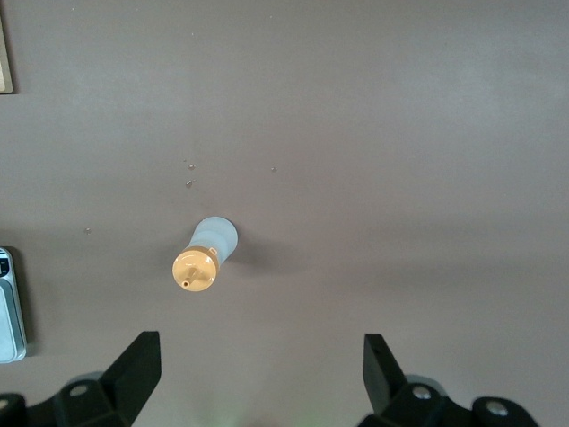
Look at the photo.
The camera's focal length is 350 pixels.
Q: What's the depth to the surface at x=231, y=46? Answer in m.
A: Roughly 0.52 meters from the viewpoint.
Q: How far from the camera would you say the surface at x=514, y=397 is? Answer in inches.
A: 25 inches or so.
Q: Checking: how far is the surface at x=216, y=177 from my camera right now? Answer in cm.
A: 56 centimeters.
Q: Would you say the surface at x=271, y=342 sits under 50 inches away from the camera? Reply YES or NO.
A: YES.
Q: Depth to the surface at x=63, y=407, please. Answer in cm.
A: 10 centimeters.
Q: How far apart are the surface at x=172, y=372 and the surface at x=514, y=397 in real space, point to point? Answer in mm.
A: I get 632 millimeters.
